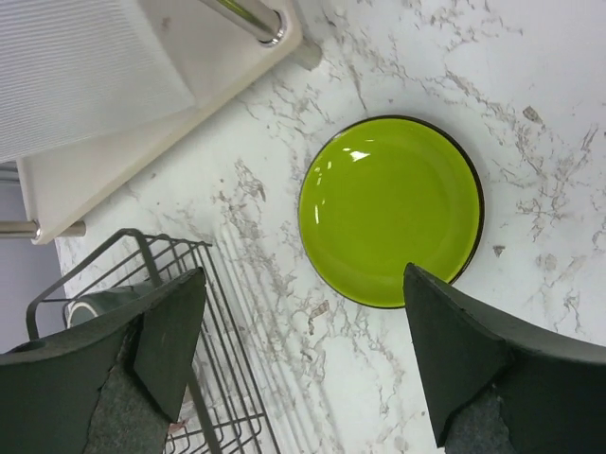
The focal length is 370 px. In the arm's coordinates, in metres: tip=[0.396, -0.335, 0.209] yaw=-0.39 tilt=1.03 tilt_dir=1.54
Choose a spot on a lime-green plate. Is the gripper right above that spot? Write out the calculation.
Lime-green plate: pixel (392, 199)
Going straight down, the gripper lands at: (419, 260)
Error right in the image ≈ -0.018 m
Error up in the image ≈ 0.052 m
Image right, in the arm's axes = (cos(yaw), sin(yaw)) = (cos(-0.39), sin(-0.39)) = (0.925, -0.380)
Image up, in the arm's axes = (-sin(yaw), cos(yaw)) = (0.380, 0.925)
Move = error right × image right + error up × image up = -0.018 × (0.925, -0.380) + 0.052 × (0.380, 0.925) = (0.003, 0.055) m
New position = tip + move = (0.396, -0.335) + (0.003, 0.055) = (0.399, -0.280) m
Length of the move = √(0.003² + 0.055²) = 0.055 m
Lined up (within 0.02 m)? 0.055 ≥ 0.02, so no
